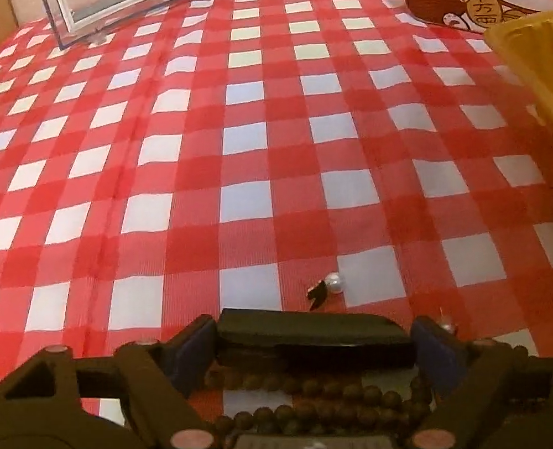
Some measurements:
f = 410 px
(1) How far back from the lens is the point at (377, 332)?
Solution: Its depth is about 0.141 meters.
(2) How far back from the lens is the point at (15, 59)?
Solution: Its depth is about 0.408 meters.
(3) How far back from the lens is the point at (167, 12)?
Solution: Its depth is about 0.425 meters.
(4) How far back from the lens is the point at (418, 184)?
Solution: Its depth is about 0.213 meters.
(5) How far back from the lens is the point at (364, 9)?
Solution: Its depth is about 0.376 meters.
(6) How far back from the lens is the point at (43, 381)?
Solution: Its depth is about 0.080 meters.
